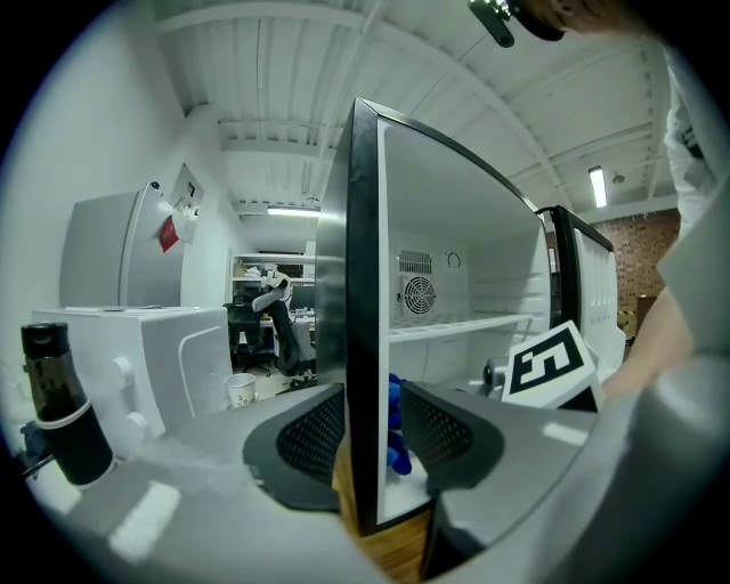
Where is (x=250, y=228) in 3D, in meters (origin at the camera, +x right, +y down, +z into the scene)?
(-2.695, -1.508, 3.217)

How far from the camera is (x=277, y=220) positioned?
333.8cm

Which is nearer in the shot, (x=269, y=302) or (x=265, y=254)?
(x=269, y=302)

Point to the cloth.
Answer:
[394,428]

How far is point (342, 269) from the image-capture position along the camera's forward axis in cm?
10.8

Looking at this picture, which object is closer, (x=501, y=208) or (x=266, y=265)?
(x=501, y=208)

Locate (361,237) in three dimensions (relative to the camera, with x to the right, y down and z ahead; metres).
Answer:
(-0.007, -0.038, 0.108)

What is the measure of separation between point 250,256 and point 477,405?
3680mm

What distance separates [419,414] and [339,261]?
0.107 meters

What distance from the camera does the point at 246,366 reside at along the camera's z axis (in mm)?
2171

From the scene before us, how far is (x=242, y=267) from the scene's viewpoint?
2766 mm

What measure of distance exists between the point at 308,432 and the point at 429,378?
1.274 feet

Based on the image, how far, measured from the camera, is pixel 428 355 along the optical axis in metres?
0.386

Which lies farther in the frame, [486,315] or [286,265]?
[286,265]

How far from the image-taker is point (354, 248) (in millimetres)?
102

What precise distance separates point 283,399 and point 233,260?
3.659m

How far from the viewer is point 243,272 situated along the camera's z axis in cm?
276.6

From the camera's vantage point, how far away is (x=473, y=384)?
156mm
